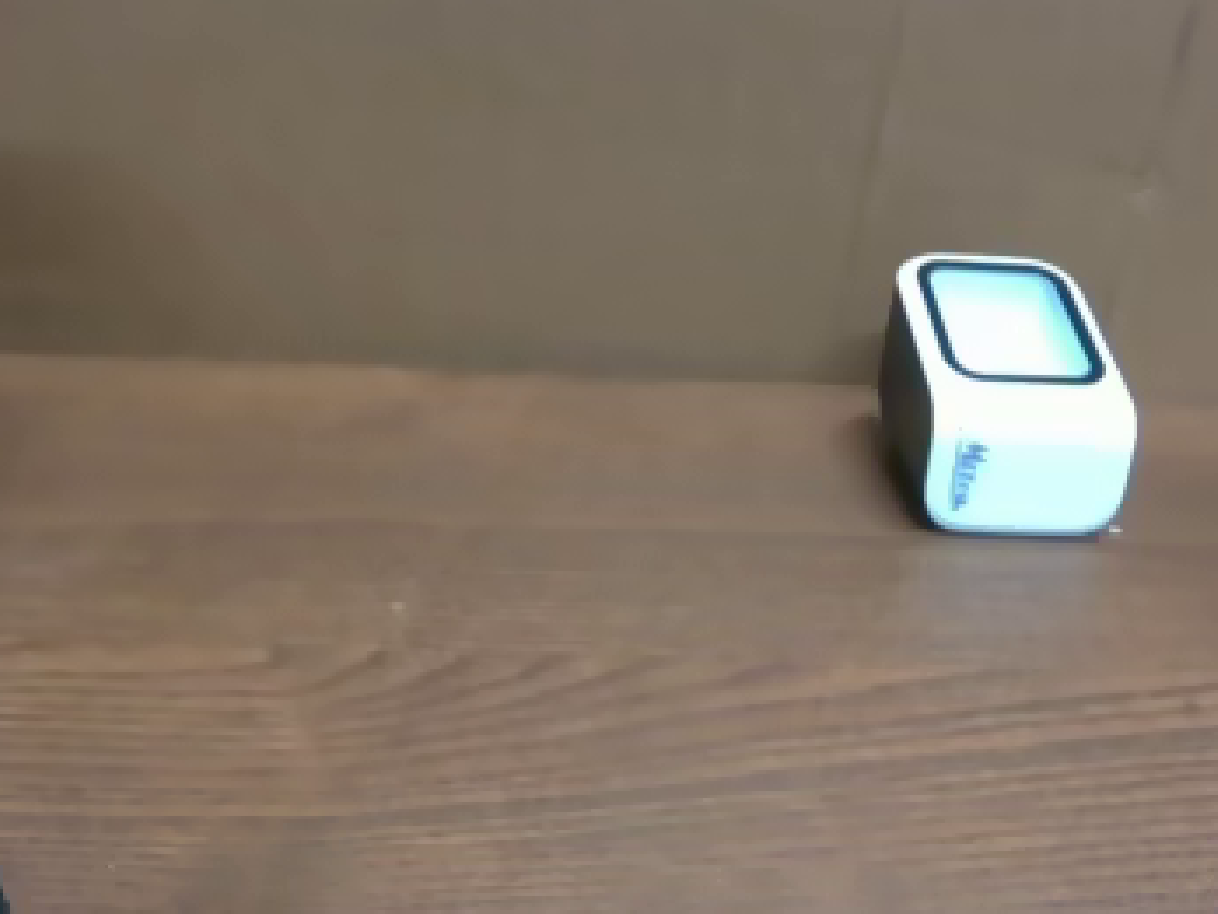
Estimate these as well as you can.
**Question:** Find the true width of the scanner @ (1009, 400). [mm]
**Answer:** 111 millimeters

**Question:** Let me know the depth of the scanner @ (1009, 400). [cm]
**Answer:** 47.6 centimeters

